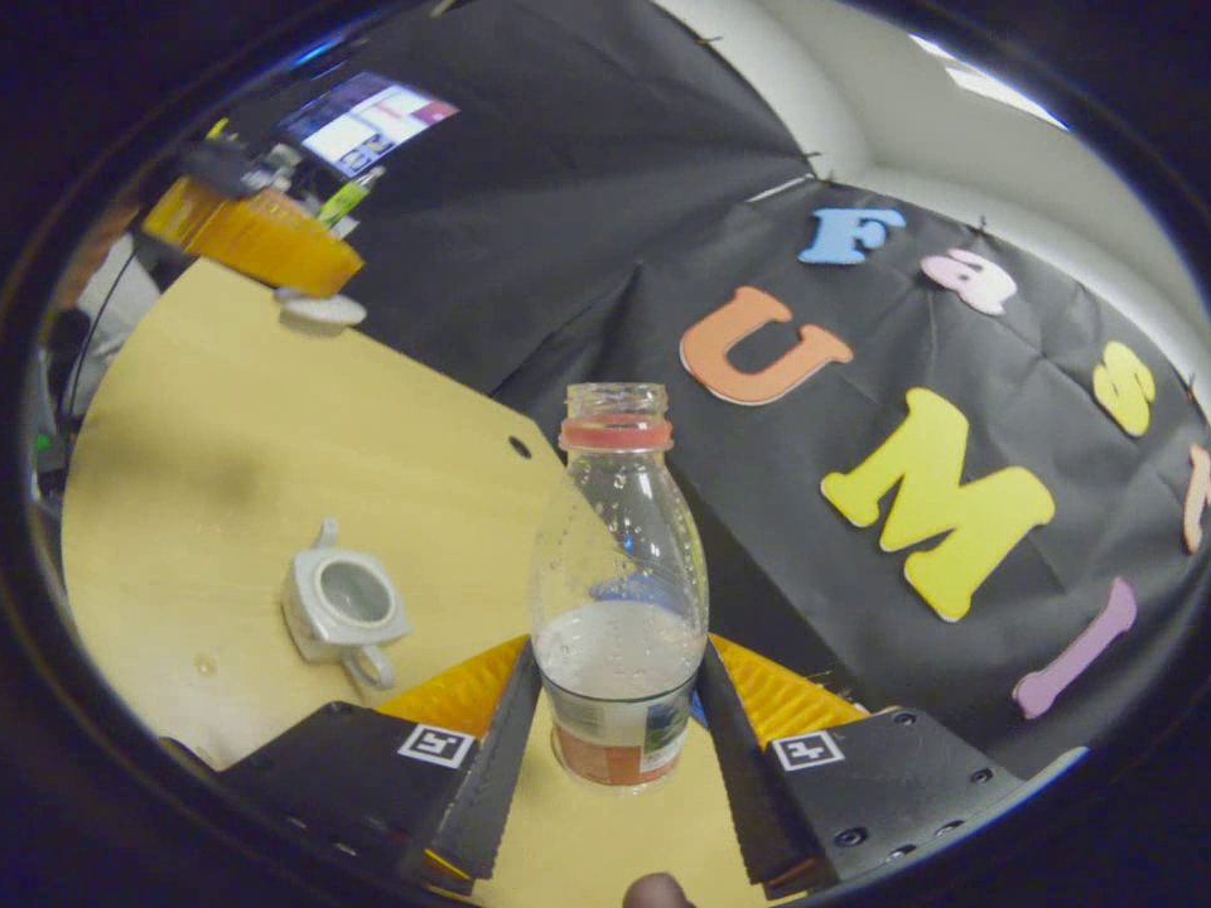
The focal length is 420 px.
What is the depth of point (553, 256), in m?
0.812
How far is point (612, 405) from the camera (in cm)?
11.0
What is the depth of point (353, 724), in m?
0.066
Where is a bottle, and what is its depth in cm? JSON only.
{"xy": [620, 569], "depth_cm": 11.1}
